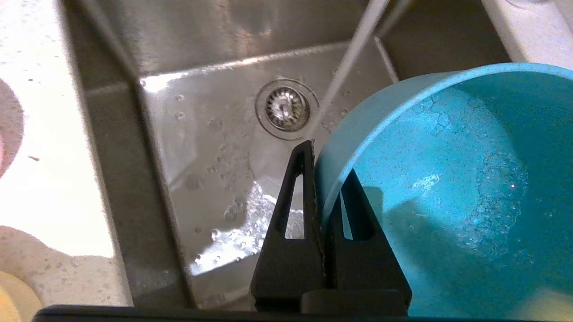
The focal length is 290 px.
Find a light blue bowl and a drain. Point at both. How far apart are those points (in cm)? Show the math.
Light blue bowl: pixel (454, 142), depth ≈ 14.8 cm
Drain: pixel (285, 103), depth ≈ 51.7 cm
Difference across the image ≈ 13.1 cm
Depth difference = 51.7 - 14.8 = 36.9 cm
Distance = sqrt(difference across the image^2 + depth difference^2) = sqrt(13.1^2 + 36.9^2) = 39.2 cm
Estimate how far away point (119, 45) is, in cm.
39.1
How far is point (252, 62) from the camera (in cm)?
51.9
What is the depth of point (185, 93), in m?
0.48
